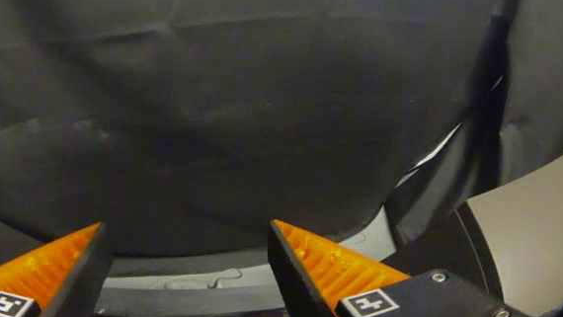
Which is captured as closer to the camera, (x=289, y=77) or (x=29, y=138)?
(x=29, y=138)

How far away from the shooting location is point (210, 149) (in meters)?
0.69

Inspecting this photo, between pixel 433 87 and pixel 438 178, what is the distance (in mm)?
580

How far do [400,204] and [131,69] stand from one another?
1286mm

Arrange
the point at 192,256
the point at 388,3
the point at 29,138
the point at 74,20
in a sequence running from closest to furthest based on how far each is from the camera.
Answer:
1. the point at 74,20
2. the point at 29,138
3. the point at 388,3
4. the point at 192,256

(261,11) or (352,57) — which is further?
(352,57)

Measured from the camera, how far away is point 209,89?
22.69 inches

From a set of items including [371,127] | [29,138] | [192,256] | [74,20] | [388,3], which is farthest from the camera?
[192,256]

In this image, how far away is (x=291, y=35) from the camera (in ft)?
1.84

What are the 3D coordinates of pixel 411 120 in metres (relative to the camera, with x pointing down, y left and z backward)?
(-0.105, -0.387, -0.898)

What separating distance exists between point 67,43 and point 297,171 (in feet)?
2.14

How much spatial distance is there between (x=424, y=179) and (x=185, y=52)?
1166mm

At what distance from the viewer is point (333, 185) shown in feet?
3.26

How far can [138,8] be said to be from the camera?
0.41m

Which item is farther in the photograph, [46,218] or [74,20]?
[46,218]

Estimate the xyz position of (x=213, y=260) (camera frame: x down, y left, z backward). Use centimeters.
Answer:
(41.7, 21.2, -107.6)

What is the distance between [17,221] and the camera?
589 millimetres

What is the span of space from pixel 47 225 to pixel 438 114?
1.16 m

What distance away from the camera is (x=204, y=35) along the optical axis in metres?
0.49

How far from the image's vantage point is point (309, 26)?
561mm

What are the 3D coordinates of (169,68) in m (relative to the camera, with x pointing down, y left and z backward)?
(-0.175, 0.189, -0.508)

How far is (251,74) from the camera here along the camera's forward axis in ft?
1.93

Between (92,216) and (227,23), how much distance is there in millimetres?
615
